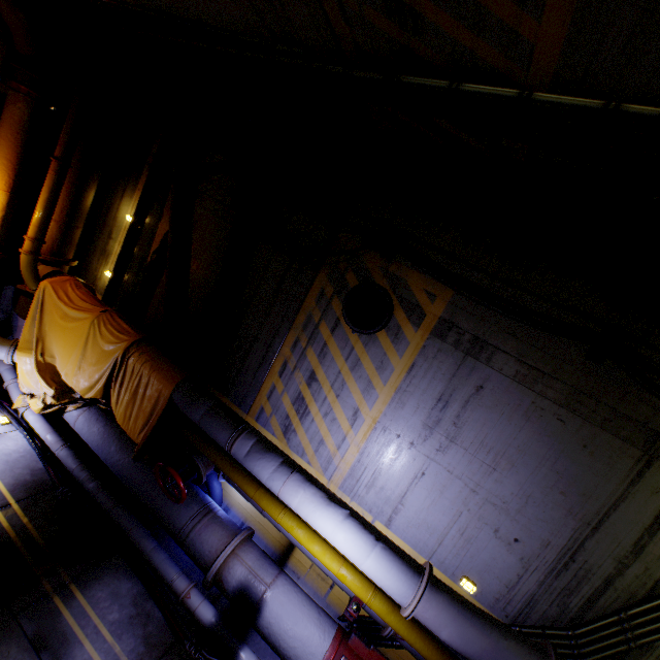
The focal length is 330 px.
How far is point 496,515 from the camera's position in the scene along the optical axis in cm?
455

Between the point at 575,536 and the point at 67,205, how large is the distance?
10.1m

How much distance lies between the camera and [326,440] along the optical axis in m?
5.53

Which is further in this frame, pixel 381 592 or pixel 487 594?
pixel 487 594

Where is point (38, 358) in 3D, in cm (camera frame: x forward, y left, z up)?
(603, 532, -52)

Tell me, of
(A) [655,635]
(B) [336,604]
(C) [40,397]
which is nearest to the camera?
(A) [655,635]

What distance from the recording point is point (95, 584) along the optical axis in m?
4.38

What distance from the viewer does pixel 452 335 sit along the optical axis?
4.78m

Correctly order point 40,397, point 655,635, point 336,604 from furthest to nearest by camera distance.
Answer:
1. point 40,397
2. point 336,604
3. point 655,635

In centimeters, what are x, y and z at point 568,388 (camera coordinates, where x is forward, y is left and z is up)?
(424, -307, -75)

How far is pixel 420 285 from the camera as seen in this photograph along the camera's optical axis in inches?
195

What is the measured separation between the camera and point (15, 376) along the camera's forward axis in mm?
6293

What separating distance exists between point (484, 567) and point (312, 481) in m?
2.69

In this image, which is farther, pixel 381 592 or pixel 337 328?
pixel 337 328

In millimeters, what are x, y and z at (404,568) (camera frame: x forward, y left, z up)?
(3922, -889, -2837)

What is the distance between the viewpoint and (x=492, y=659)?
347cm

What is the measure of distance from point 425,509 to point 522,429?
6.03 feet

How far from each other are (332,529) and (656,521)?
12.6 ft

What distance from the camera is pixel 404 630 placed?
155 inches

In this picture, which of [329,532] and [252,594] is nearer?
[329,532]

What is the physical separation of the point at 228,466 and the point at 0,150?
21.8 feet

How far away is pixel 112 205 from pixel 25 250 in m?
2.17

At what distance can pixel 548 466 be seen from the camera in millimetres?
4316
